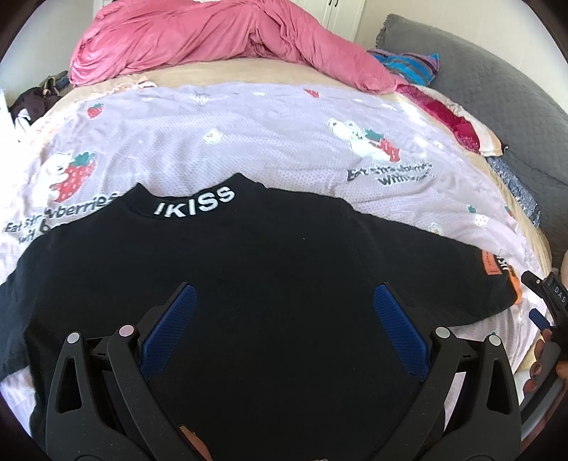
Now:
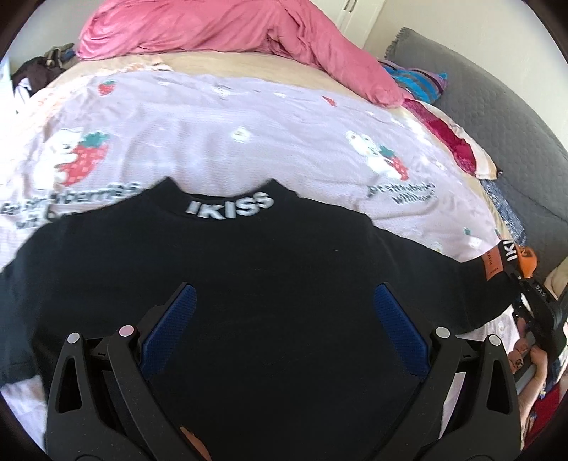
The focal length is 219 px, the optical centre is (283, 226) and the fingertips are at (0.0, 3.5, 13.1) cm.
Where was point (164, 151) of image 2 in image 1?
[141, 161]
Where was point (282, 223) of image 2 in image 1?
[250, 214]
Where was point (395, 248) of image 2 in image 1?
[380, 232]
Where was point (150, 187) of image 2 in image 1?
[123, 194]
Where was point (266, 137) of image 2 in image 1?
[239, 135]
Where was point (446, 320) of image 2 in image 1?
[448, 308]
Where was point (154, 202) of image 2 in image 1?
[126, 207]
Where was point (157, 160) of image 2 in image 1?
[135, 170]
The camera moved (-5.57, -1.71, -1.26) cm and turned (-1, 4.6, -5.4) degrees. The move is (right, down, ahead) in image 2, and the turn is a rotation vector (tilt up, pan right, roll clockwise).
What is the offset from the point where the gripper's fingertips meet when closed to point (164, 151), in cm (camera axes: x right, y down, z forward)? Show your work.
Same point in image 1: (141, 161)
Lens distortion: too large to triangulate
Depth by eye ≈ 25.6 cm
Right of the camera ≈ -16.4 cm
Down from the camera ≈ -10.3 cm
Offset = (right, down, depth) − fingertips = (-16.4, -10.3, 25.6) − (0.0, 3.5, 13.1) = (-16.4, -13.8, 12.5) cm
Would the fingertips close on that exact spot? no
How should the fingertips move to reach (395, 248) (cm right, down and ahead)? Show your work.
Same point in image 1: (380, 232)
Lens distortion: too large to triangulate
Depth by eye ≈ 26.8 cm
Right of the camera ≈ 15.1 cm
Down from the camera ≈ 3.0 cm
Offset = (right, down, depth) − fingertips = (15.1, 3.0, 26.8) − (0.0, 3.5, 13.1) = (15.1, -0.5, 13.7) cm
Would the fingertips close on that exact spot? no
